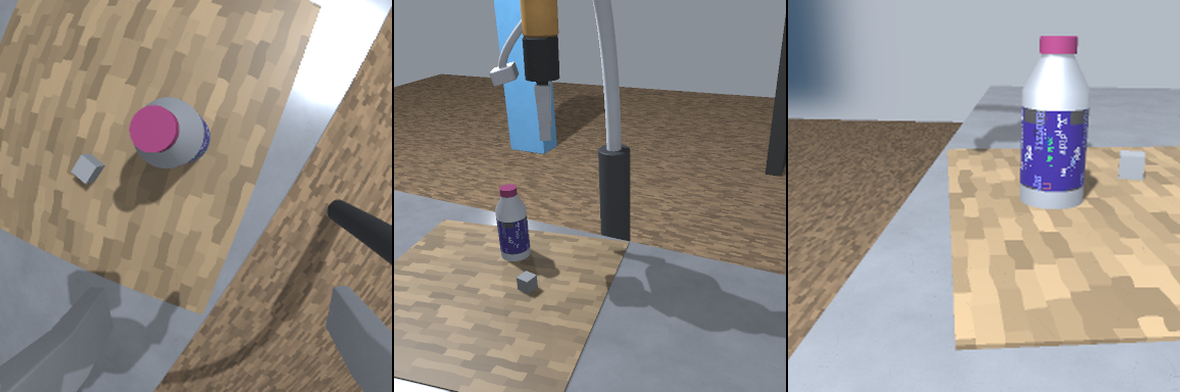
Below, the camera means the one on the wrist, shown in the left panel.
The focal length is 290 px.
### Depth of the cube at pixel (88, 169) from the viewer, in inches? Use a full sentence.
The cube at pixel (88, 169) lies at roughly 11.8 inches from the camera.

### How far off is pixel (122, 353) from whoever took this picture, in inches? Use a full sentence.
The scene depth at pixel (122, 353) is 14.5 inches.

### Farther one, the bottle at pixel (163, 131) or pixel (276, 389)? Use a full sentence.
Given the bottle at pixel (163, 131) and pixel (276, 389), the farther one from the lens is pixel (276, 389).

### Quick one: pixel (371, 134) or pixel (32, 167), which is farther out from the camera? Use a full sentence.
Between pixel (32, 167) and pixel (371, 134), the more distant from the lens is pixel (371, 134).

